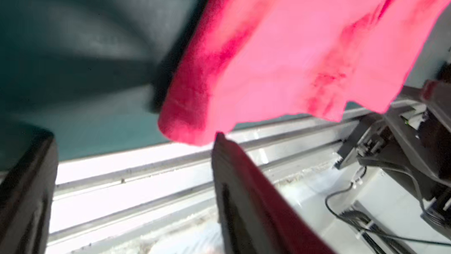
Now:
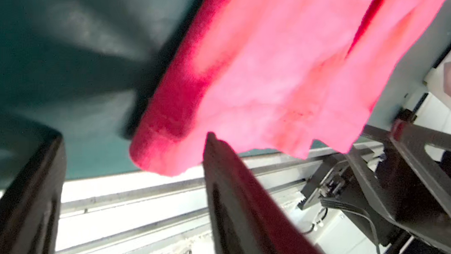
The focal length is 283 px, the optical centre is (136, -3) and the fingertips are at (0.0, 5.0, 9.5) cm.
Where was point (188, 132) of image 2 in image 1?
[214, 104]
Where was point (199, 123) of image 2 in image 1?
[226, 94]
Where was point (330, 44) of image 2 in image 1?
[362, 4]
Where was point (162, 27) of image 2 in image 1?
[181, 1]
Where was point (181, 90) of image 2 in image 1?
[204, 63]
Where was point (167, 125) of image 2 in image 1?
[193, 98]
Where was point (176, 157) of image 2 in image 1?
[204, 127]
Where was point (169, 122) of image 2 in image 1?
[195, 94]
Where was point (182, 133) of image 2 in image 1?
[208, 105]
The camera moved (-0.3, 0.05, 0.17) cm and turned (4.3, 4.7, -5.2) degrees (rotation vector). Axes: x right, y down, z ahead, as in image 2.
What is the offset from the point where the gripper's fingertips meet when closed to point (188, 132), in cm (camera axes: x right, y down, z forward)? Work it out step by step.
Same point in image 1: (214, 104)
Lens distortion: small
Corrected for the turn = (214, 104) rotated by (-4.3, -4.7, 5.2) degrees = (181, 133)
Shift in x = 181 − 188 = -7 px, too small to triangulate
Estimated depth ≈ 11.0 cm
Right of the camera ≈ 2.0 cm
Down from the camera ≈ 4.9 cm
From the fingertips = (right, down, depth) − fingertips = (2.0, 4.9, 11.0) − (0.0, 5.0, 9.5) = (2.0, -0.1, 1.5) cm
If I closed now, would that point be between the fingertips? maybe
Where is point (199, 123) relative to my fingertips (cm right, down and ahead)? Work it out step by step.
Same point in image 1: (226, 94)
Lens distortion: small
Corrected for the turn = (226, 94) rotated by (-4.3, -4.7, 5.2) degrees = (193, 123)
Shift in x = 193 − 199 = -6 px, too small to triangulate
Estimated depth ≈ 11.3 cm
Right of the camera ≈ 2.5 cm
Down from the camera ≈ 4.7 cm
From the fingertips = (right, down, depth) − fingertips = (2.5, 4.7, 11.3) − (0.0, 5.0, 9.5) = (2.5, -0.3, 1.8) cm
If I closed now, would that point be between the fingertips? no
